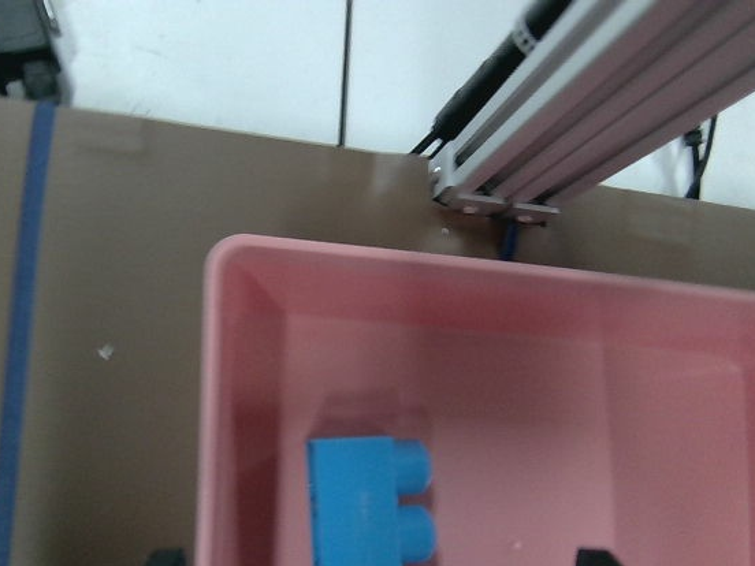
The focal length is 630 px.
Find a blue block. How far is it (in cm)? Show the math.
Position in the image: (367, 536)
Opposite edges: (313, 546), (434, 539)
Apparent span = sqrt((434 - 313)^2 + (546 - 539)^2) = 121 px
Actual span: about 5.8 cm
Distance = focal length * actual span / apparent span = 630 * 5.8 / 121 = 30.2 cm
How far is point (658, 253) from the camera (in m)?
0.38
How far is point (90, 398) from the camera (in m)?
0.31
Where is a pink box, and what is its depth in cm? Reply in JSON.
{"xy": [588, 409], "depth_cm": 35.5}
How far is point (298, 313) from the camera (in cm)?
32.8
